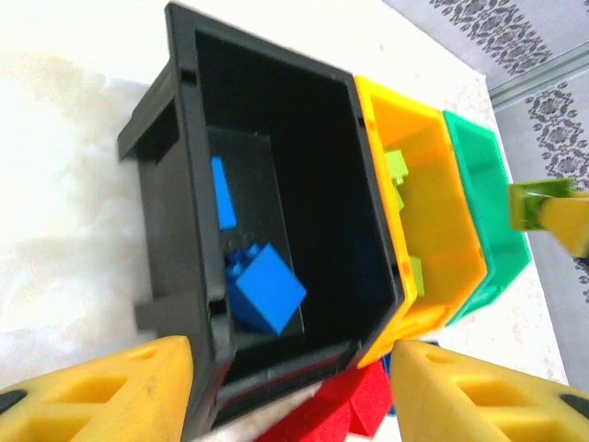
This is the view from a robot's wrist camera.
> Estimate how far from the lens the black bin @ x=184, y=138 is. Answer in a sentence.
Seen from the camera, the black bin @ x=184, y=138 lies at a depth of 133 mm.
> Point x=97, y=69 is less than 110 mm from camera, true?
no
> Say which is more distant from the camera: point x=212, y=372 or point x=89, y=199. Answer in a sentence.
Comparing how far point x=212, y=372 and point x=89, y=199 are from the camera, the farther is point x=89, y=199.
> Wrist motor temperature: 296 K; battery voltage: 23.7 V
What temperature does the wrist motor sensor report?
The wrist motor temperature is 296 K.
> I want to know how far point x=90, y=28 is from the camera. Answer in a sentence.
Seen from the camera, point x=90, y=28 lies at a depth of 204 mm.
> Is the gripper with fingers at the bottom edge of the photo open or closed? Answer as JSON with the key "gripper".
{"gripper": "open"}
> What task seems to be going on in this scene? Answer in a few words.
Sorting toy bricks into bins by colour
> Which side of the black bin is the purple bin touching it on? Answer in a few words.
That bin is yellow-orange, not purple; right side
